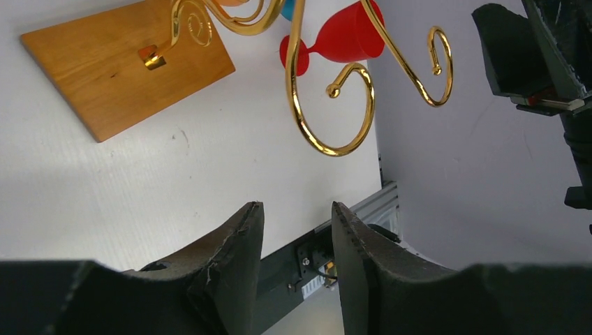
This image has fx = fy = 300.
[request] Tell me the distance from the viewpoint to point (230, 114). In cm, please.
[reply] 47
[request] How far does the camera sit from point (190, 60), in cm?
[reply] 40
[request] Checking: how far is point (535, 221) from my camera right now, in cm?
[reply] 65
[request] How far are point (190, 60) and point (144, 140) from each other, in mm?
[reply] 122
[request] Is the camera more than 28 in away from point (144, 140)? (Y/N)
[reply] N
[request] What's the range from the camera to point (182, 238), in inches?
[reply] 17
